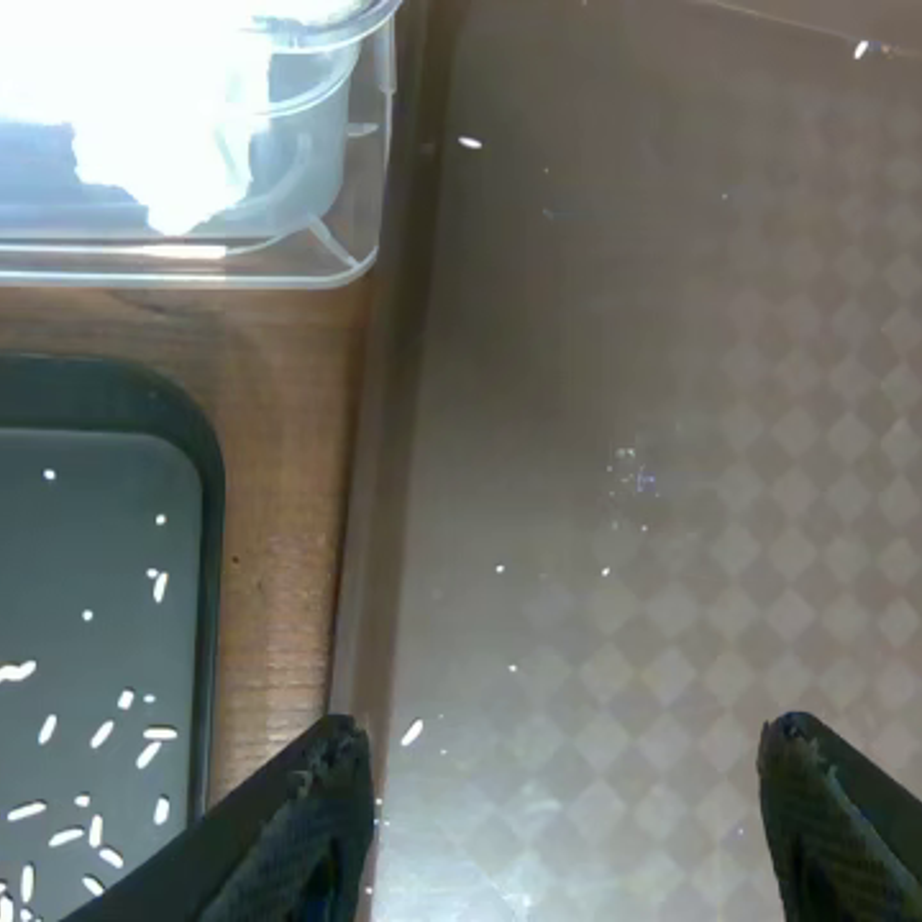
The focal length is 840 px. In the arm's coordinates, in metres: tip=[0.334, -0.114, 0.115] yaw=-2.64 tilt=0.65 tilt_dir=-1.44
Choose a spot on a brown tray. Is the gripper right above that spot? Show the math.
Brown tray: pixel (828, 431)
Going straight down, the gripper lands at: (427, 658)
Error right in the image: about 0.116 m
Error up in the image: about 0.064 m
Image right, in the arm's axes = (cos(yaw), sin(yaw)) = (cos(-2.64), sin(-2.64)) = (-0.877, -0.481)
Image up, in the arm's axes = (-sin(yaw), cos(yaw)) = (0.481, -0.877)
Move = error right * image right + error up * image up = 0.116 * (-0.877, -0.481) + 0.064 * (0.481, -0.877) = (-0.071, -0.112) m
Goal = tip + move = (0.334, -0.114) + (-0.071, -0.112) = (0.263, -0.226) m
Distance to move = sqrt((-0.071)^2 + (-0.112)^2) = 0.133 m
Lined up (within 0.02 m)? 0.133 >= 0.02, so no
